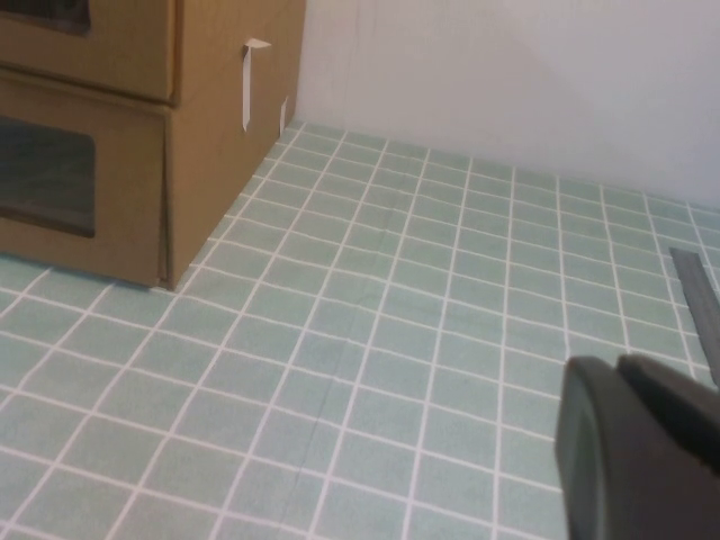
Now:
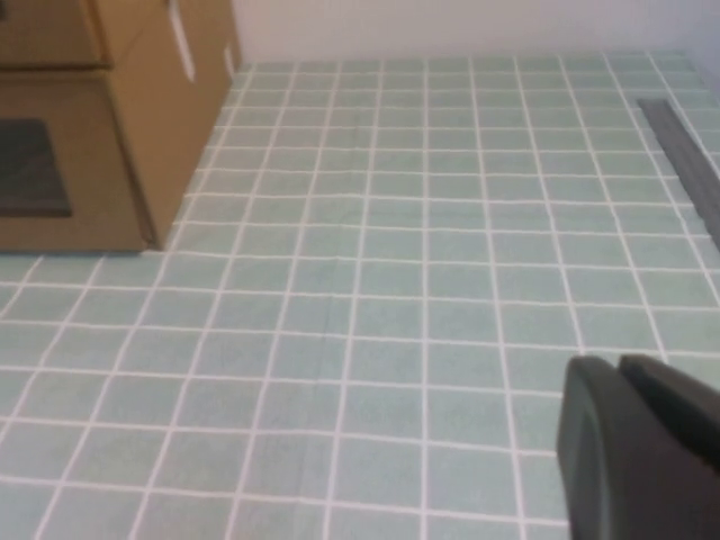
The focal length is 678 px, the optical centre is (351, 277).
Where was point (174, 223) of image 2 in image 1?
[192, 265]
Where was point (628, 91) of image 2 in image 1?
[662, 237]
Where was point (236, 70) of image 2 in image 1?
[287, 125]
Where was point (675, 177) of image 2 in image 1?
[695, 335]
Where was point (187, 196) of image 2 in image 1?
[210, 239]
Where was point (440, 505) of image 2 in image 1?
out of view
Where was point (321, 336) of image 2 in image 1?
[313, 421]
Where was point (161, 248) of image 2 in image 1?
[172, 288]
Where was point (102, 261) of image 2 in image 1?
[110, 289]
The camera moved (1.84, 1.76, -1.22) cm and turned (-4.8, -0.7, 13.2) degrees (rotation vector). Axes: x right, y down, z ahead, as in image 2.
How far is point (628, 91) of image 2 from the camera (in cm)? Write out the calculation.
Same point in image 1: (662, 237)
Lens distortion: small
Without the rotation = (662, 237) rotated by (4.8, 0.7, -13.2) degrees = (652, 107)
Disparity in x = 652 − 628 = 24 px
Pixels from centre = 652 − 351 = 301 px
Depth = (focal length × move right − pixels from centre × move ahead) / disparity = (678 × 1.84 − 301 × (-1.22)) / 24 = (1247.52 − (-367.22)) / 24 = 1614.74 / 24 = 67.3 cm
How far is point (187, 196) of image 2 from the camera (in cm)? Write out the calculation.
Same point in image 1: (210, 239)
Lens distortion: small
Without the rotation = (210, 239) rotated by (4.8, 0.7, -13.2) degrees = (206, 215)
Disparity in x = 206 − 187 = 19 px
Pixels from centre = 206 − 351 = -145 px
Depth = (focal length × move right − pixels from centre × move ahead) / disparity = (678 × 1.84 − (-145) × (-1.22)) / 19 = (1247.52 − 176.9) / 19 = 1070.62 / 19 = 56.3 cm
